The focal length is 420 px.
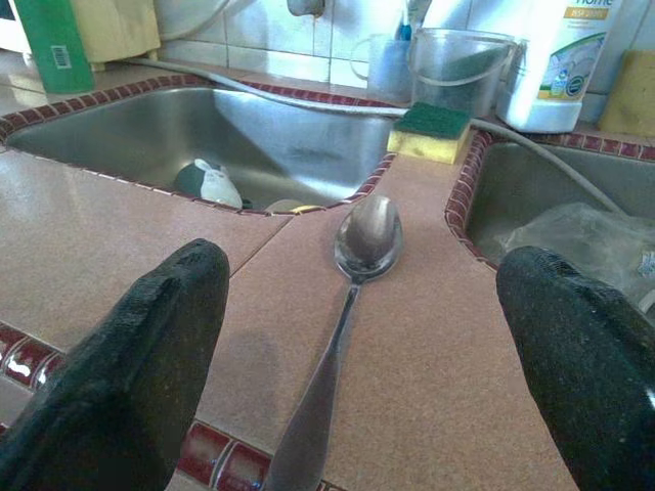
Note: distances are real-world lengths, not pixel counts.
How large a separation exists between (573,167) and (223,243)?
0.417m

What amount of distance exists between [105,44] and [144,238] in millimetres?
478

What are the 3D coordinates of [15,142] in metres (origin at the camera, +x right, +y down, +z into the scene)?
(-0.330, -0.103, 0.435)

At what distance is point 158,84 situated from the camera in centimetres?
61.3

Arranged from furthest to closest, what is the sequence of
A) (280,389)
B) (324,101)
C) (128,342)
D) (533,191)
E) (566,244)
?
(324,101), (533,191), (566,244), (280,389), (128,342)

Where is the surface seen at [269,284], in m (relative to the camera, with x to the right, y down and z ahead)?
(-0.032, 0.025, 0.229)

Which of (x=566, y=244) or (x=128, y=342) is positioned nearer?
(x=128, y=342)

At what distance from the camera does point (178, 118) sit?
634mm

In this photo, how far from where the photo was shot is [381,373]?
182mm

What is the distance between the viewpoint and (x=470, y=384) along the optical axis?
7.02 inches

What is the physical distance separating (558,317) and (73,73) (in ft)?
2.029

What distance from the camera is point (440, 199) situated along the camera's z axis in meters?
0.323

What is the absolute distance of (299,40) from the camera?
2.048 feet

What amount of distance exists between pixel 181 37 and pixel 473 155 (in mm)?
555

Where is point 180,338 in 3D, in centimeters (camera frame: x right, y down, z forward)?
(-2.6, 1.7, 7.2)

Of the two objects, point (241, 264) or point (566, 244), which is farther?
point (566, 244)

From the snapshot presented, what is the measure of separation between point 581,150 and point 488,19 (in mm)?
200

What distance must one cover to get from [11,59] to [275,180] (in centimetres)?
47.5

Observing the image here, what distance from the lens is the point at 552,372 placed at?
3.09 inches

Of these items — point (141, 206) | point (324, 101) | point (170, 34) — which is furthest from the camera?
point (170, 34)

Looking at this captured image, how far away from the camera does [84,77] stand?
53.4cm

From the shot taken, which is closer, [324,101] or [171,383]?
[171,383]

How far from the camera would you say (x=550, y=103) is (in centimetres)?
45.3
